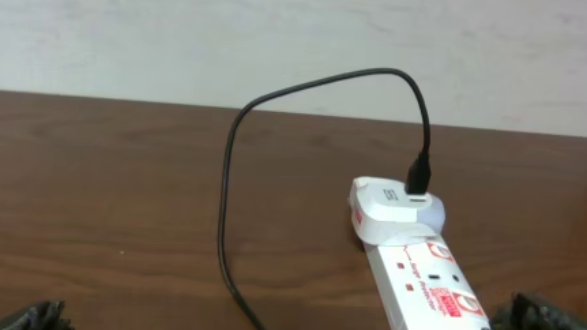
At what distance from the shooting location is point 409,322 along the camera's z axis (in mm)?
283

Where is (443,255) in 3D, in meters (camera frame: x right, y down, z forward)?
(0.113, 0.068, 0.336)

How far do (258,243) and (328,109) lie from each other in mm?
303

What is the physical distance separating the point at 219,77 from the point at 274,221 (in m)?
0.266

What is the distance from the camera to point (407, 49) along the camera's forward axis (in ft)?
1.945

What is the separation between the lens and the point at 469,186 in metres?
0.491

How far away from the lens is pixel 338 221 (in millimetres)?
408

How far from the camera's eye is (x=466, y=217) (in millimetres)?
437

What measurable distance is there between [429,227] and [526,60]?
0.388m

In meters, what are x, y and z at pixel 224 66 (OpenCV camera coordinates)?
(-0.092, -0.130, 0.582)

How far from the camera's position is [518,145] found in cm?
60.4

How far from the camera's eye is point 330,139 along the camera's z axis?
22.04 inches

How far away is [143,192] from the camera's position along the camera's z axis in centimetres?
42.1

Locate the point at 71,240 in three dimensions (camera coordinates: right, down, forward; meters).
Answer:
(-0.183, 0.062, 0.352)

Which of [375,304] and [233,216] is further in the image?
[233,216]

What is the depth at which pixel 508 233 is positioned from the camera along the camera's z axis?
42.1cm

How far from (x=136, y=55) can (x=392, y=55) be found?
335 millimetres

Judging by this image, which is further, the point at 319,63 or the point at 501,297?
the point at 319,63

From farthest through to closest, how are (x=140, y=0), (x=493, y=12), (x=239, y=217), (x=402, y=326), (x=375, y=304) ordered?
(x=493, y=12)
(x=140, y=0)
(x=239, y=217)
(x=375, y=304)
(x=402, y=326)

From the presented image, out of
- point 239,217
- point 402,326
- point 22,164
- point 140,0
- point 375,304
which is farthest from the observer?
point 140,0

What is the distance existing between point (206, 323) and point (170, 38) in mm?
391

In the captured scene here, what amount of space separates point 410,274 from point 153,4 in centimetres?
43.5

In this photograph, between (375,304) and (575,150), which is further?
(575,150)
